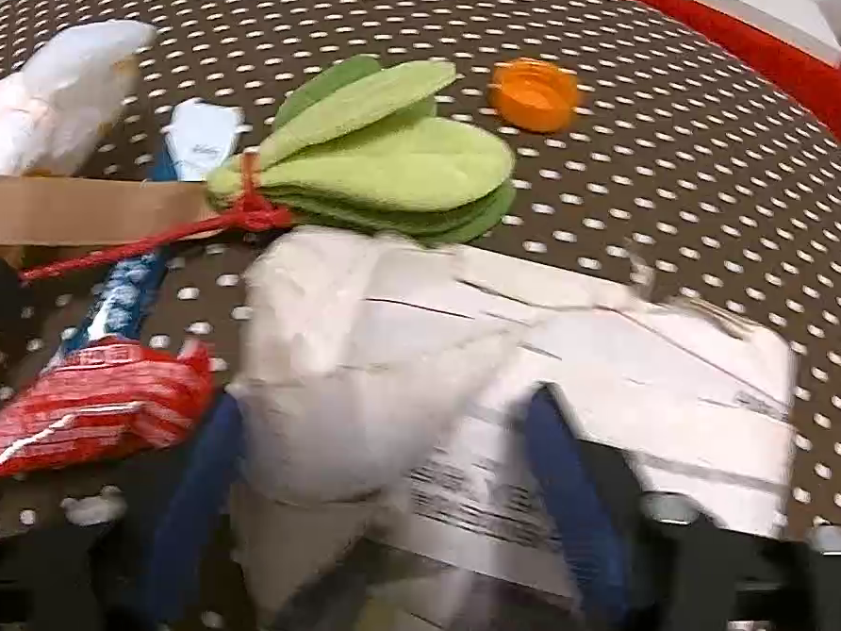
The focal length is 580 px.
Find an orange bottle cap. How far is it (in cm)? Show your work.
Location: (534, 93)
Edge pixels: (488, 88), (578, 103)
Size in pixels = sqrt((578 - 488)**2 + (103 - 88)**2) = 91 px
True size ~ 3.2 cm
Distance from the camera = focal length * true size / size in pixels = 580 * 3.2 / 91 = 20.4 cm
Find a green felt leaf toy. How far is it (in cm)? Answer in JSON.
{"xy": [401, 160], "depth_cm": 15.2}
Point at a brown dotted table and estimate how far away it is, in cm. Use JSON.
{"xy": [710, 122], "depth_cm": 21.1}
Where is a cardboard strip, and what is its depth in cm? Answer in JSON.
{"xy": [90, 211], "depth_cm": 12.5}
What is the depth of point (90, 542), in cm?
6.4
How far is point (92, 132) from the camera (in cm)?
13.4
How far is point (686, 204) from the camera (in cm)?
18.1
